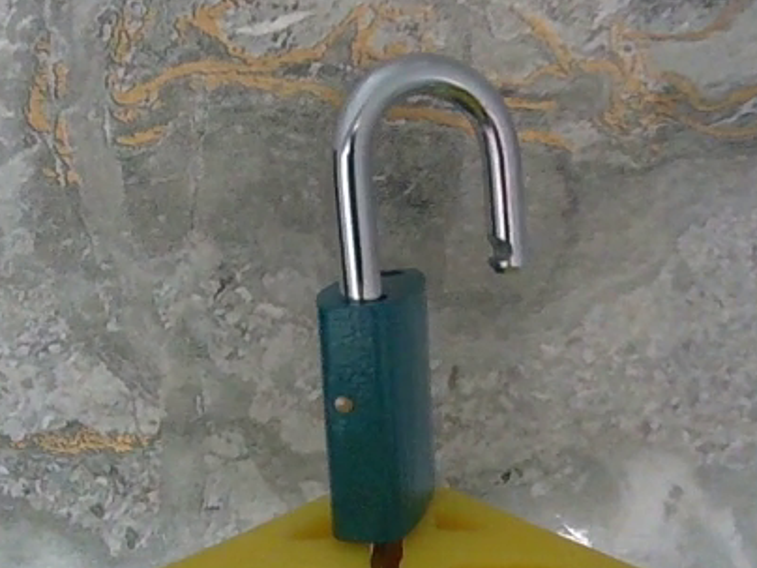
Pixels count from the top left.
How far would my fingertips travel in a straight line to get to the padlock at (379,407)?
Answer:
Approx. 27 mm
